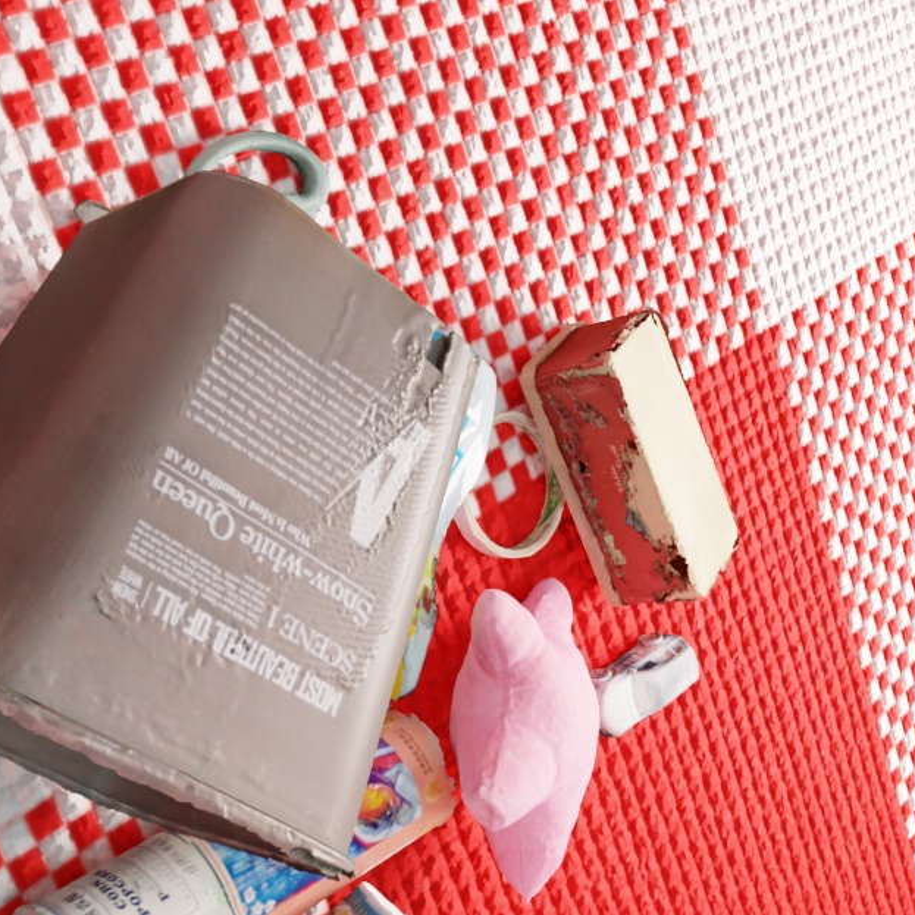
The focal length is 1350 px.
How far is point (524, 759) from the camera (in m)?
0.693
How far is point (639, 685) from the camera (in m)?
0.833
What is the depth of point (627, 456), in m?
0.769
